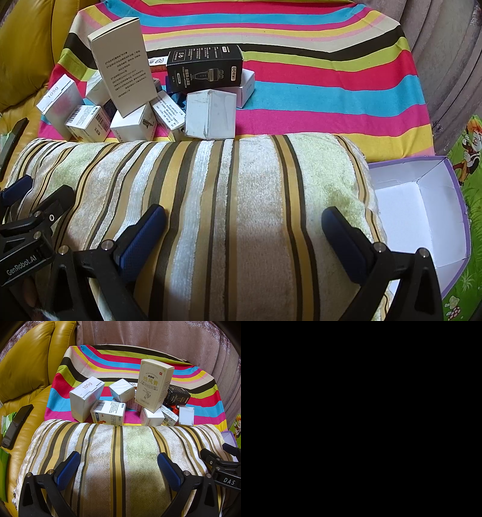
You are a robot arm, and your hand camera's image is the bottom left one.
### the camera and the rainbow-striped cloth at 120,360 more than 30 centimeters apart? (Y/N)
Y

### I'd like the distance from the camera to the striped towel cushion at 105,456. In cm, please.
About 9.7 centimeters.

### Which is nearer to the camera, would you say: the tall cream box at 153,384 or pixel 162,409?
Pretty sure it's the tall cream box at 153,384.

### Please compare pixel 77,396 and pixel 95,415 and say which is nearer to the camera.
I'd say pixel 77,396.

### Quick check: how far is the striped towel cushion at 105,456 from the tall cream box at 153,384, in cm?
Around 12.8 centimeters.

